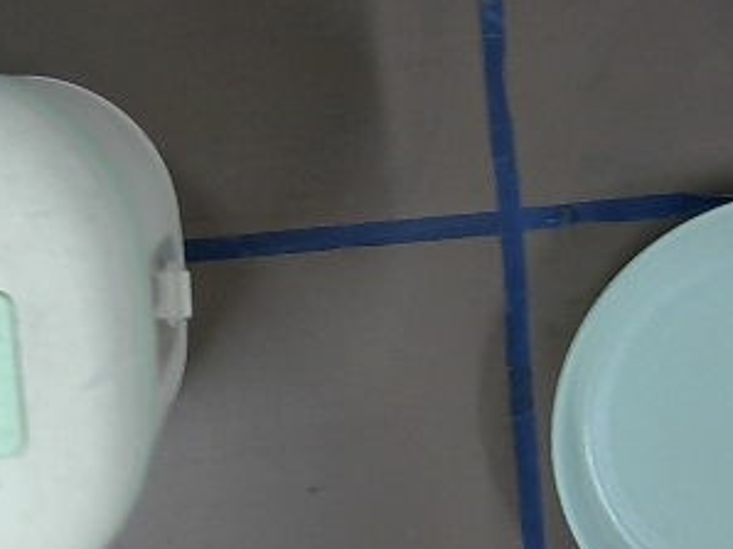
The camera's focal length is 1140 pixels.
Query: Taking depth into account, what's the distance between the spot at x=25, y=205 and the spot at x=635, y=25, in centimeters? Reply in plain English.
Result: It's about 27.5 cm.
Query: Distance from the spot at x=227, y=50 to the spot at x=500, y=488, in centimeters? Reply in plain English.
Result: Just about 22.1 cm.
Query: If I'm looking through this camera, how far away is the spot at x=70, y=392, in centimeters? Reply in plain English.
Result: The camera is 30.4 cm from the spot at x=70, y=392.
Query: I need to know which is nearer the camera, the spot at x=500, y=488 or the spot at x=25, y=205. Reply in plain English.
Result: The spot at x=25, y=205, I think.
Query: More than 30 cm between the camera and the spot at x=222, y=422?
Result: Yes
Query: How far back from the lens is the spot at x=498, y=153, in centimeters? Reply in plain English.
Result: 47.4 cm.
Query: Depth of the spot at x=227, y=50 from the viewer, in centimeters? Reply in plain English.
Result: Its depth is about 46.4 cm.
